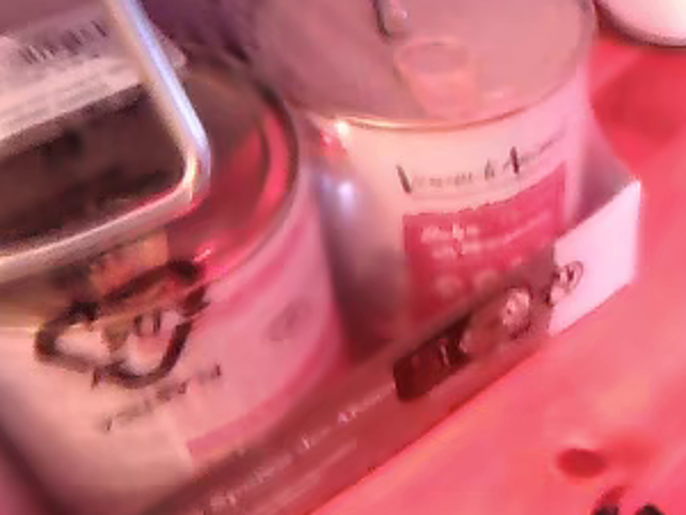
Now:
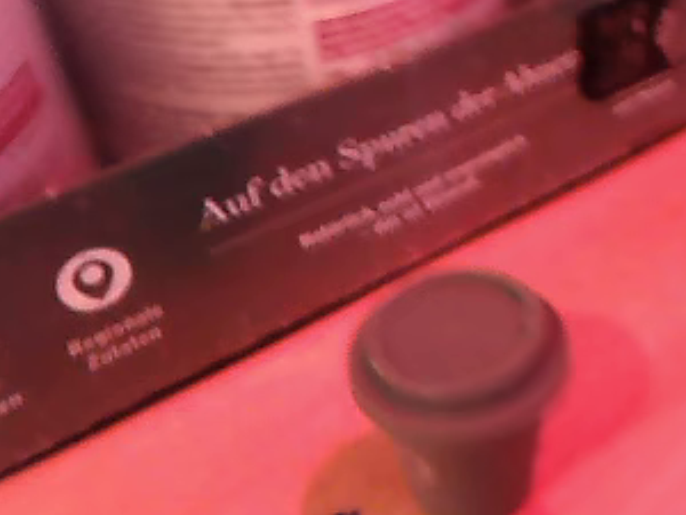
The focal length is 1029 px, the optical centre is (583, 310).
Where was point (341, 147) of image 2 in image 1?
[212, 501]
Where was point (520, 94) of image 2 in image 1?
[349, 422]
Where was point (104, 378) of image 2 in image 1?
out of view
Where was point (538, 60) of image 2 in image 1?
[363, 397]
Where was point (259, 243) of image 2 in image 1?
out of view
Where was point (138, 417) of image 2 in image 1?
out of view
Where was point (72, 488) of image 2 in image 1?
out of view
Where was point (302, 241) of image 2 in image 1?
out of view
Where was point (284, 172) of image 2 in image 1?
out of view
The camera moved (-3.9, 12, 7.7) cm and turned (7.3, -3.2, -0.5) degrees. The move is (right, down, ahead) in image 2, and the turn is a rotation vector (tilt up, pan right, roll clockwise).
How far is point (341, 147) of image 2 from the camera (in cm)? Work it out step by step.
In image 1: (212, 501)
Lens distortion: small
With the camera's turn undone = (212, 501) rotated by (-7.3, 3.2, 0.5) degrees = (263, 633)
Shift in y = 633 - 147 = 486 px
Pixels from centre = 633 - 310 = 323 px
Depth = (focal length * move down - pixels from centre * move ahead) / shift = (1029 * 12 - 323 * 7.7) / 486 = (12348 - 2487.1) / 486 = 9860.9 / 486 = 20.3 cm
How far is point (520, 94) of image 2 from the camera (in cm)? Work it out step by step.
In image 1: (349, 422)
Lens distortion: small
With the camera's turn undone = (349, 422) rotated by (-7.3, 3.2, 0.5) degrees = (403, 553)
Shift in y = 553 - 94 = 459 px
Pixels from centre = 553 - 310 = 243 px
Depth = (focal length * move down - pixels from centre * move ahead) / shift = (1029 * 12 - 243 * 7.7) / 459 = (12348 - 1871.1) / 459 = 10476.9 / 459 = 22.8 cm
